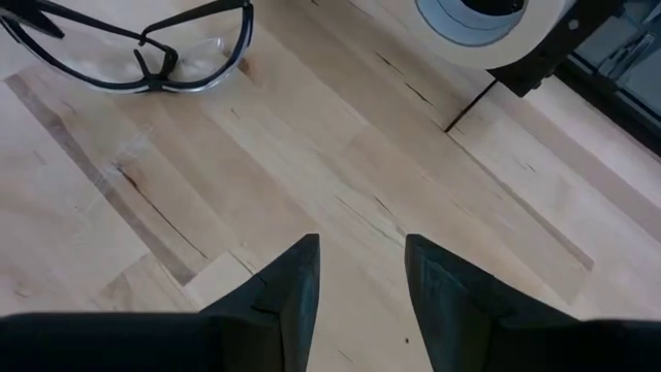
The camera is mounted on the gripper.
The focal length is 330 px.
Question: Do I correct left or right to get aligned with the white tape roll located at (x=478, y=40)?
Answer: Pretty sure it's right.

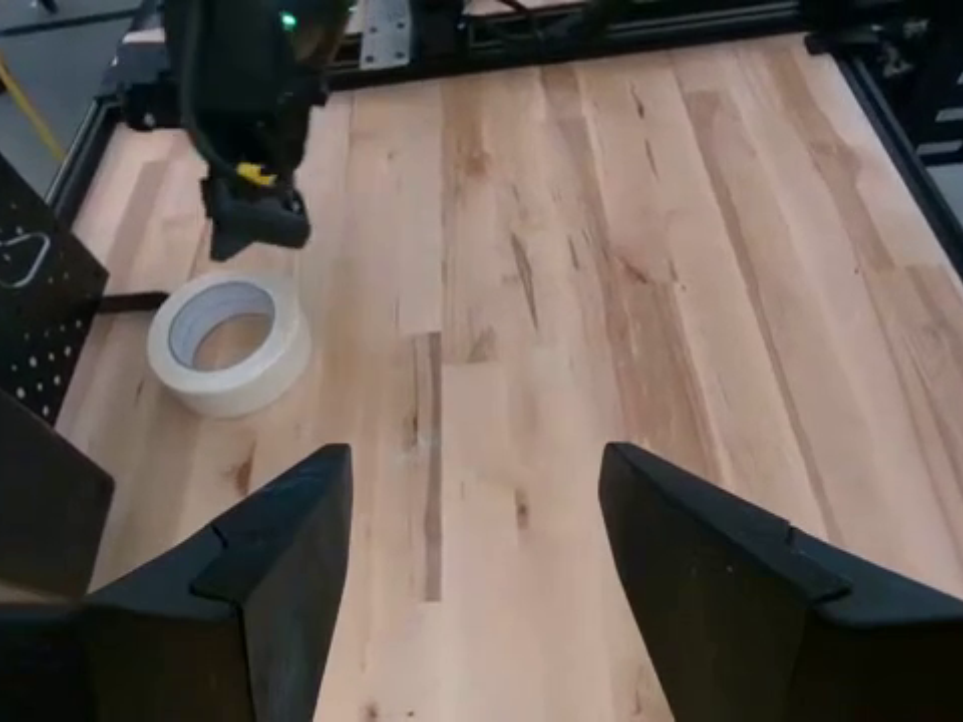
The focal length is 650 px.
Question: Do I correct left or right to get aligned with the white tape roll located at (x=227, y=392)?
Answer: Pretty sure it's left.

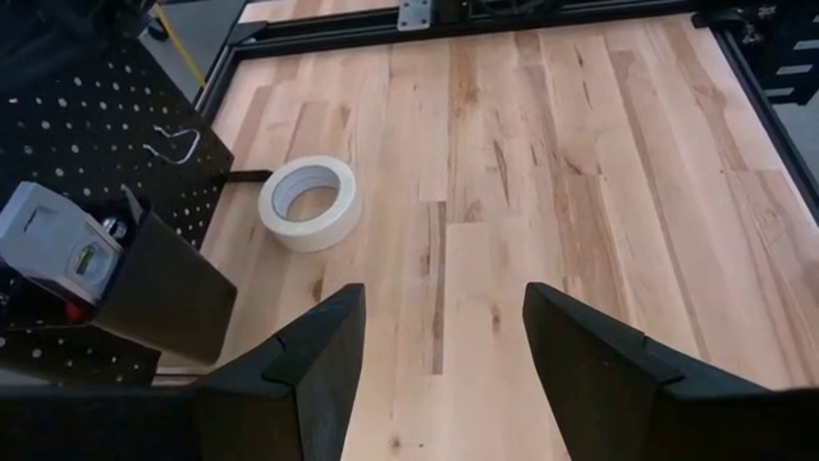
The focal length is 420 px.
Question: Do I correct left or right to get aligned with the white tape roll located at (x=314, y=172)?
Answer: Pretty sure it's left.

